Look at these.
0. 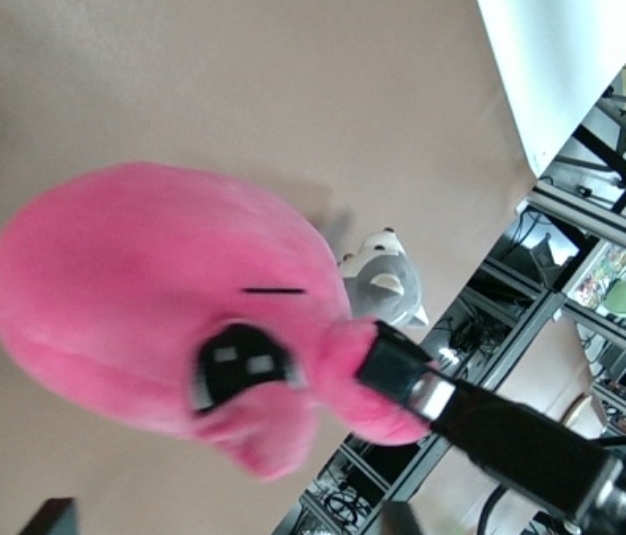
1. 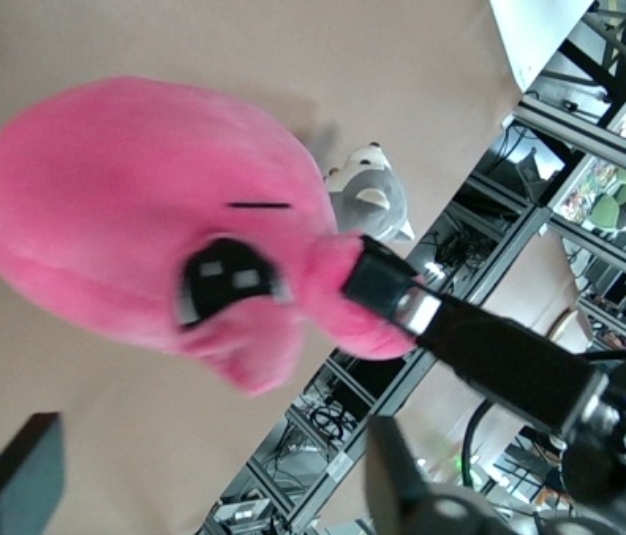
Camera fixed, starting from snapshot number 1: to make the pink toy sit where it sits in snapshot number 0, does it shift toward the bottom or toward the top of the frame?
toward the bottom
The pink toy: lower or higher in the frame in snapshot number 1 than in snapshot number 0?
higher
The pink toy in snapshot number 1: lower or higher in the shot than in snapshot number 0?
higher
